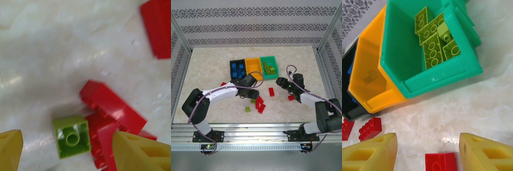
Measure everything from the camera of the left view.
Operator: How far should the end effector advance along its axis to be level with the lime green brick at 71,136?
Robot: approximately 0.033 metres
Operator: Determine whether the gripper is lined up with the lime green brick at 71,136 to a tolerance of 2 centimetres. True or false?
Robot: false
